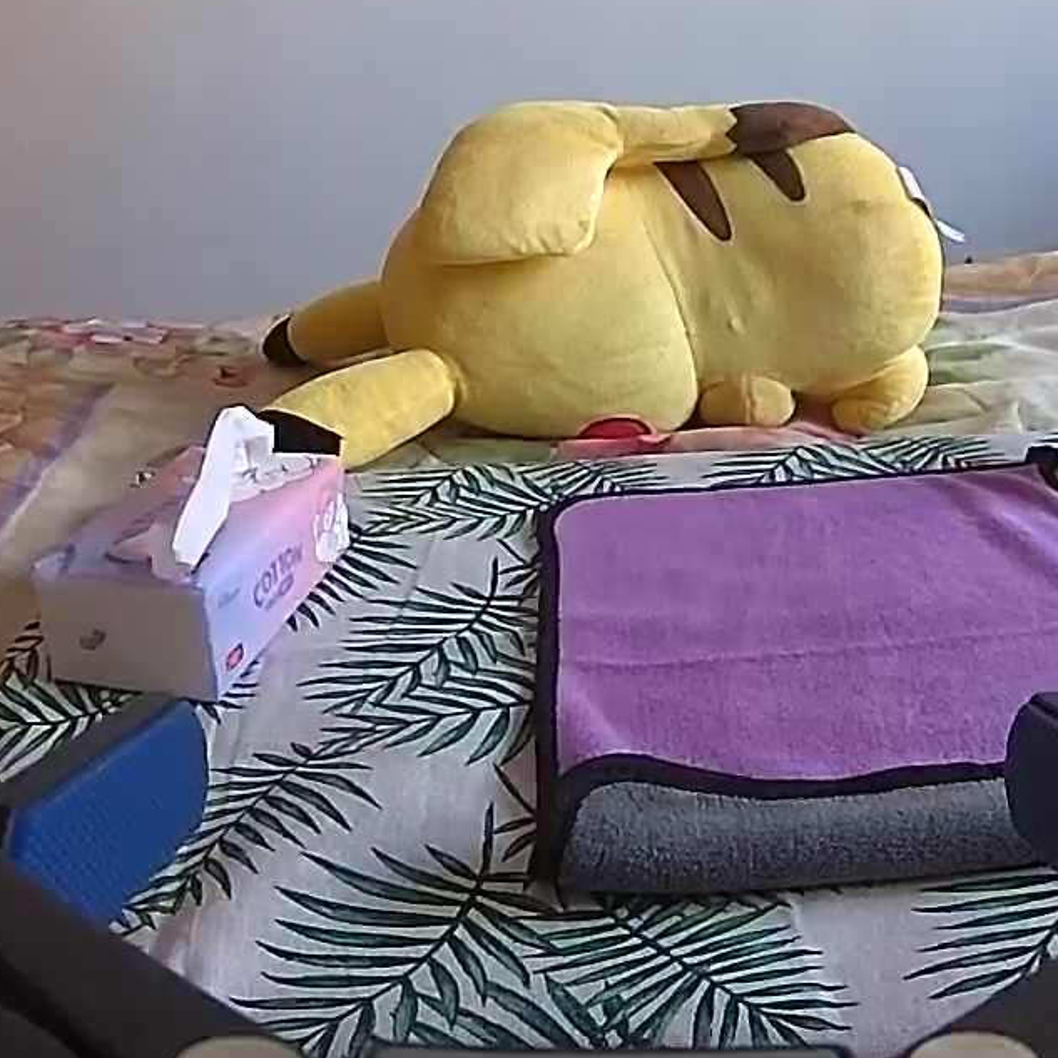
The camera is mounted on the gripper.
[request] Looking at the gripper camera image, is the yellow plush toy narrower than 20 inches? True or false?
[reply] True
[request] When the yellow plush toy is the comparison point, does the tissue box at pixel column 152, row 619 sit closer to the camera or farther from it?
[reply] Closer
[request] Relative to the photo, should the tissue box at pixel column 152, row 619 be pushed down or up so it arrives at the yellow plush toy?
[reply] Up
